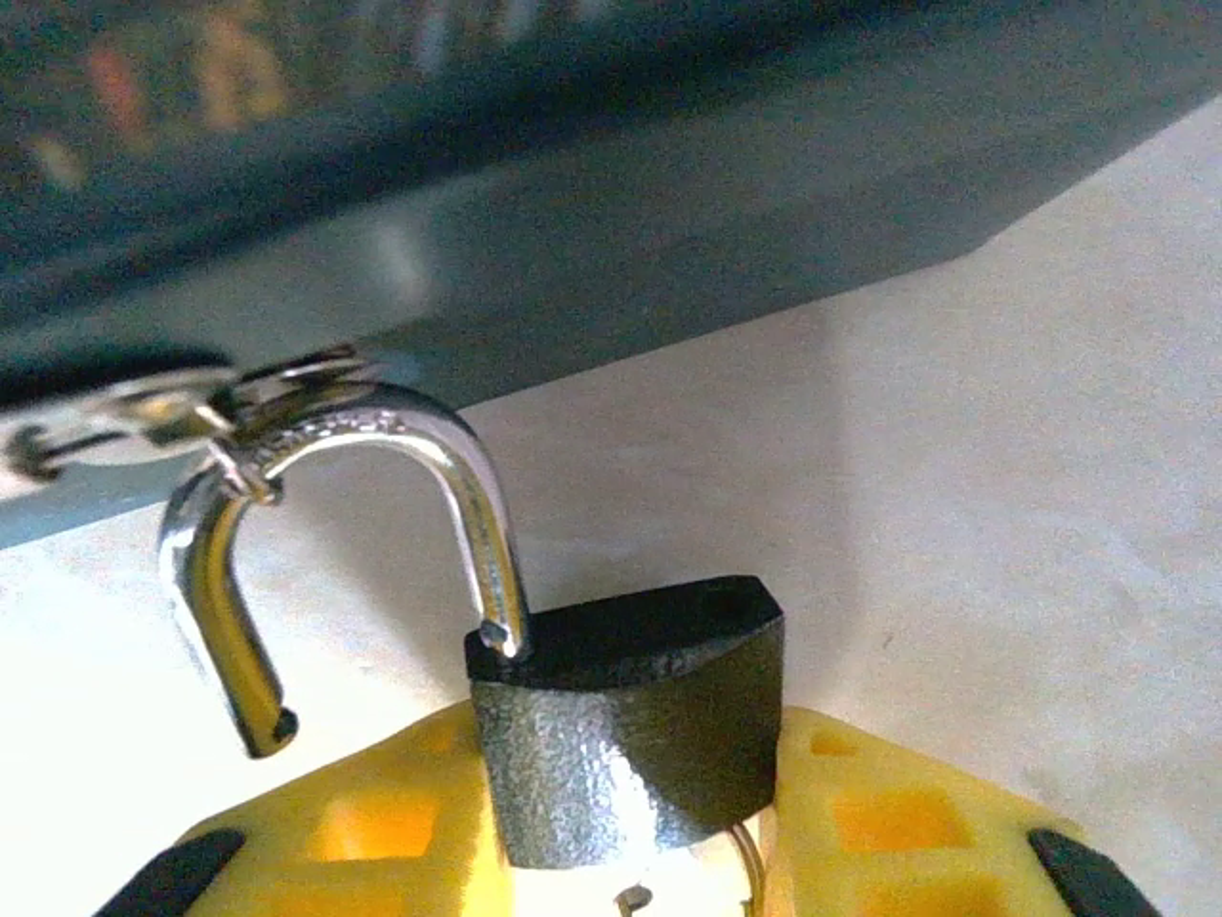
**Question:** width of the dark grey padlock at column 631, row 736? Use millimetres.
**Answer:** The dark grey padlock at column 631, row 736 measures 31 millimetres across.

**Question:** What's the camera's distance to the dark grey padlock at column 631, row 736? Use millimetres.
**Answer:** The dark grey padlock at column 631, row 736 sits 72 millimetres from the camera.

